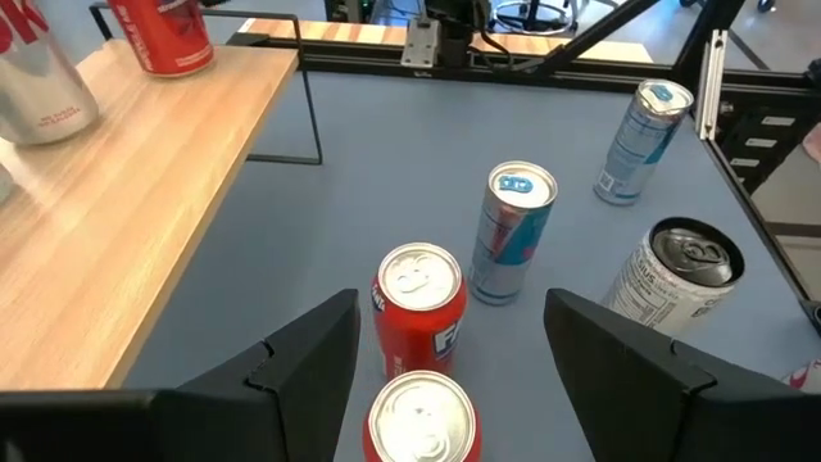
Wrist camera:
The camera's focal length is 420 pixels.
Question: If your eyes travel up the frame, which of the red can seen at (417, 290) or the silver lid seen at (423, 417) is the final one they meet?
Answer: The red can

Question: If the image is revealed gradually from the bottom up, which of the silver lid or the blue can seen at (662, 100) appears first?
Answer: The silver lid

Question: Which border of the image, right or left, is farther from the silver can seen at (683, 270)?
Answer: Left

Question: If the camera's near clipping plane were pushed steadily outward, which of the blue can seen at (662, 100) or the silver can seen at (683, 270) would get clipped first?
Answer: The silver can

Question: If a scanner swept across the photo starting from its left edge, which would it reach first, the silver can seen at (683, 270) or the red can seen at (417, 290)?
Answer: The red can

Question: Would the red can seen at (417, 290) take up more of the picture if it were relocated to the blue can seen at (662, 100)'s position?
Answer: No

